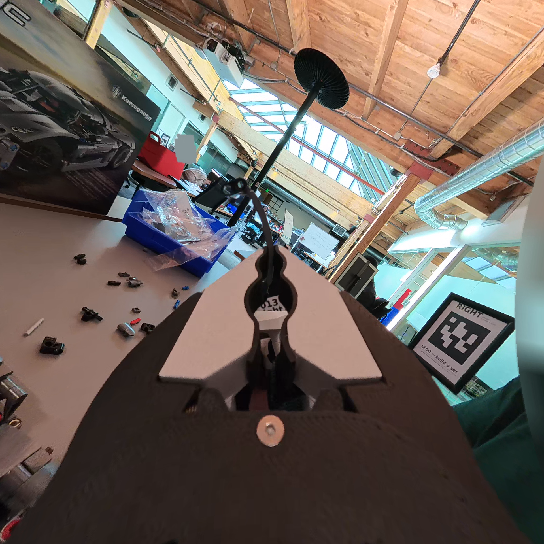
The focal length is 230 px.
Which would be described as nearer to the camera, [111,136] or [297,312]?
[297,312]

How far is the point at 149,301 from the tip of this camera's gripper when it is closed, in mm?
279

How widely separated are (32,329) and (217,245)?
1.111ft

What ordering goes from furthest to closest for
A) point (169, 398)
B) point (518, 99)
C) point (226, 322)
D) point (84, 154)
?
point (518, 99), point (84, 154), point (226, 322), point (169, 398)

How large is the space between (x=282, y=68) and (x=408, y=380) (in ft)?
17.074

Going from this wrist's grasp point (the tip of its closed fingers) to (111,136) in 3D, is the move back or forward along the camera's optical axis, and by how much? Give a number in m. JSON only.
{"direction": "forward", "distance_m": 0.278}

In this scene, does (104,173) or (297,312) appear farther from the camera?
(104,173)

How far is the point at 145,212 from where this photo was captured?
501 mm

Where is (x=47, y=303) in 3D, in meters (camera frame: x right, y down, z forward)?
(-0.240, 0.034, 0.243)

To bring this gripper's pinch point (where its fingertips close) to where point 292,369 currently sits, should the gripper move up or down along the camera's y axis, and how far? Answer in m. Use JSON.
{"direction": "down", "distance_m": 0.046}

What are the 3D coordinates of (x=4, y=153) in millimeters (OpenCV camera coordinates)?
(-391, -173, 335)

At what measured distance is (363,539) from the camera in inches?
1.43

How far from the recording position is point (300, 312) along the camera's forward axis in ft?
0.278

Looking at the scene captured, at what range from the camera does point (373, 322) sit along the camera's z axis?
0.080 metres

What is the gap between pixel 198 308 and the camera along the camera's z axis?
3.42 inches

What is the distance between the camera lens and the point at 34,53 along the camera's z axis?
0.299 metres

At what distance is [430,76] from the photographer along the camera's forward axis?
8.178ft

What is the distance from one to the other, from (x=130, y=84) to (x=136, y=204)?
0.207 m

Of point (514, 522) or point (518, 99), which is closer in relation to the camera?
point (514, 522)

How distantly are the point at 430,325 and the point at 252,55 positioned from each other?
17.221 feet

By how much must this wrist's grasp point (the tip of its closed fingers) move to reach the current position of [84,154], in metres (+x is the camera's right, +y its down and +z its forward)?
(-0.340, -0.197, 0.262)

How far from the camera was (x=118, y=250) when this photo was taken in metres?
0.425

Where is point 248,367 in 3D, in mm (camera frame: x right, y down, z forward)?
(-7, 29, 70)

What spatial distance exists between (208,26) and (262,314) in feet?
19.267

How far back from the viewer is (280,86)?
4072 mm

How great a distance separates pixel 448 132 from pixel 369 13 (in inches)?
66.40

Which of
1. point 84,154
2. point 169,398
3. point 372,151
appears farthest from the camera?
point 372,151
